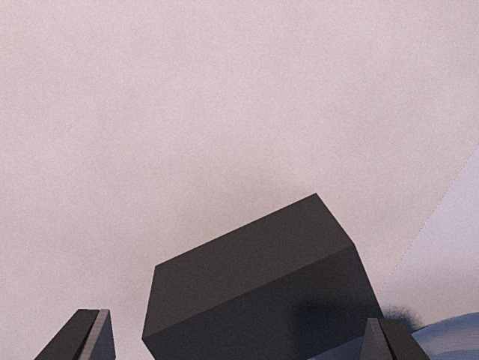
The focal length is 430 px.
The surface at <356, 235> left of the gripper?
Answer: No
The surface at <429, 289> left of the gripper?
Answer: No
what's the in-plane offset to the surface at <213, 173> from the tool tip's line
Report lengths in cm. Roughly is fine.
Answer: Left: 1cm, up: 2cm
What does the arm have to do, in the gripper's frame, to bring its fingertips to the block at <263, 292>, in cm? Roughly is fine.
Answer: Right: 1cm, up: 0cm, forward: 1cm
